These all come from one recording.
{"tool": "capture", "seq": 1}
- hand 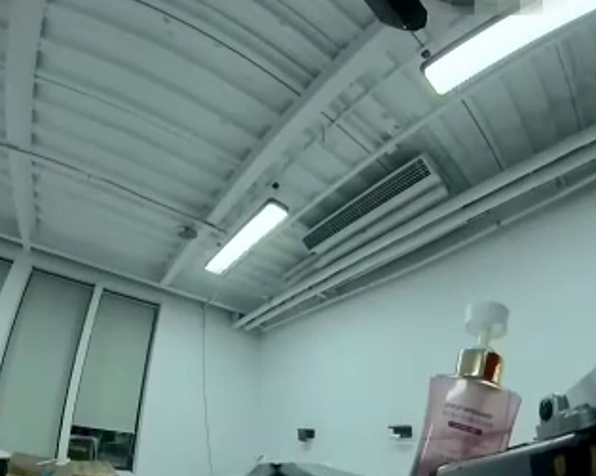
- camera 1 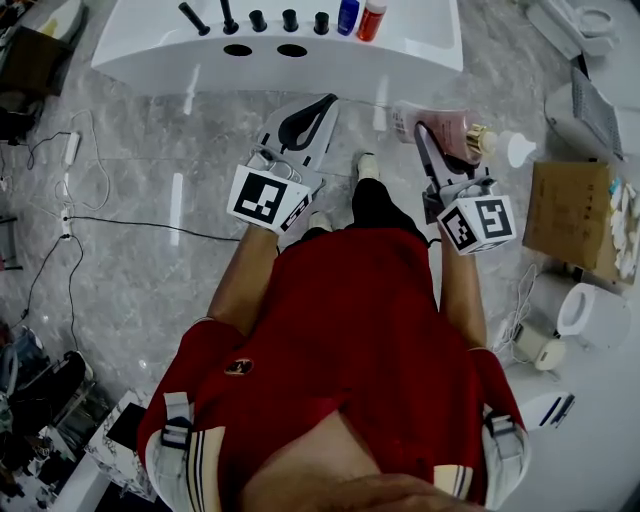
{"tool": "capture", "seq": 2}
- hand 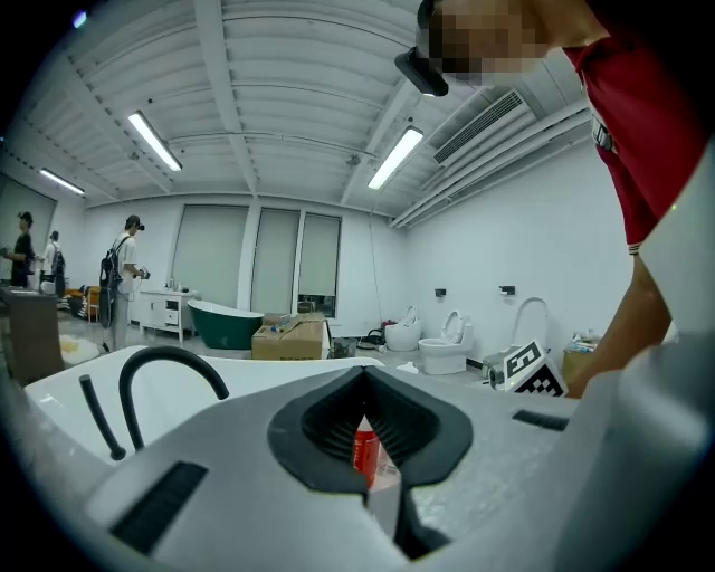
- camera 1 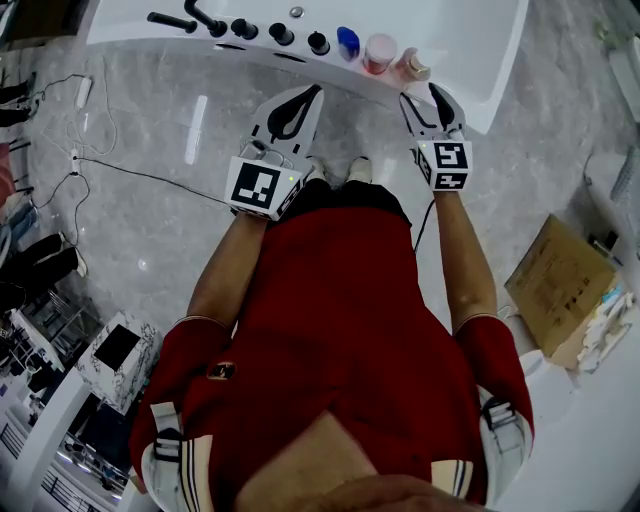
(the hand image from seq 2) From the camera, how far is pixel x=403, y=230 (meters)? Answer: 3.98 m.
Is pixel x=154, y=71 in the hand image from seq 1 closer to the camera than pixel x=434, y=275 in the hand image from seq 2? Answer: Yes.
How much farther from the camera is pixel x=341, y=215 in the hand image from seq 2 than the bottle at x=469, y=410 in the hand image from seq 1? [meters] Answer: 3.37 m.
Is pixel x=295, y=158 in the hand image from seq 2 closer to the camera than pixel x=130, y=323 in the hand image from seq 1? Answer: Yes.
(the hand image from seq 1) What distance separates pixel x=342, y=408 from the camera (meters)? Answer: 2.61 m.
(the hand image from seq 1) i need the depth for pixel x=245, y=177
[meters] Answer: 2.22 m.
